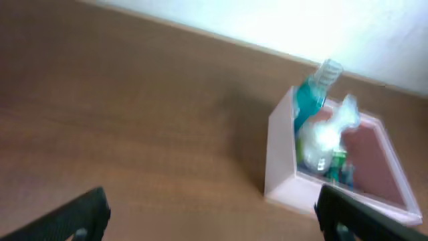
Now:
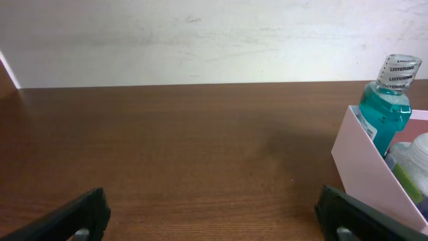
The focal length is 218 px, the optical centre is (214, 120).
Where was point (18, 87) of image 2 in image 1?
out of view
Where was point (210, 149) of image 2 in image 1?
[176, 92]
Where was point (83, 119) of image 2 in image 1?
[53, 30]
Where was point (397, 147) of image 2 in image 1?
[304, 126]
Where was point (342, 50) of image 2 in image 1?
[311, 32]
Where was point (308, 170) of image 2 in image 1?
[247, 126]
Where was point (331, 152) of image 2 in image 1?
[268, 117]
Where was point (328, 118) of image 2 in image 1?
[278, 89]
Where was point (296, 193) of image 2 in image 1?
[233, 141]
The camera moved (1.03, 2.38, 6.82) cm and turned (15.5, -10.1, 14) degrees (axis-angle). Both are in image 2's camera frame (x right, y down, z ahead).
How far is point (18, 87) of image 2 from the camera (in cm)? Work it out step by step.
Match in image 1: out of view, so can't triangulate
Depth by eye ≈ 63.1 cm
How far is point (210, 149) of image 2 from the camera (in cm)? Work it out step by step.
Match in image 1: (176, 92)
Lens distortion: small
Without the rotation = (176, 92) rotated by (-15.5, 10.1, -14) degrees = (216, 156)
Shift in y = 156 − 149 = 7 px, too small to triangulate
Depth by eye ≈ 38.7 cm
